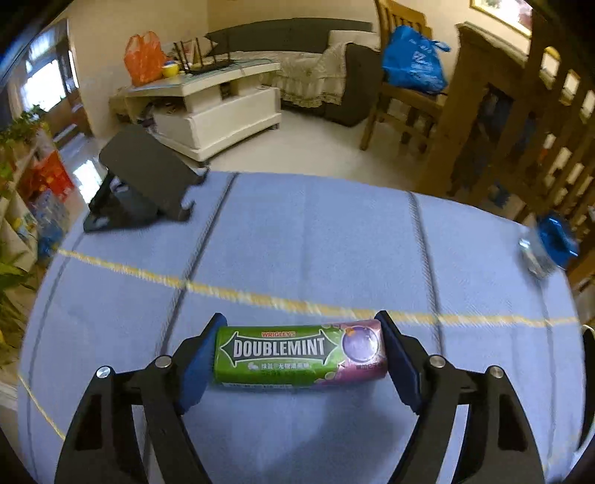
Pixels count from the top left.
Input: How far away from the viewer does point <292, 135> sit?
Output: Around 46.1 inches.
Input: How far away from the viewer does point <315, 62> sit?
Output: Around 39.7 inches.
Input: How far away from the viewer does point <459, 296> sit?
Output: Around 5.3 inches.
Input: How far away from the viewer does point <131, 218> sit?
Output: Around 6.5 inches.
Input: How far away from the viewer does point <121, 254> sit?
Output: Around 5.9 inches.
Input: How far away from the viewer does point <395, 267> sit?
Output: Around 5.9 inches.
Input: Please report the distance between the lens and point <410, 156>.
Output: It's 43.8 inches away.
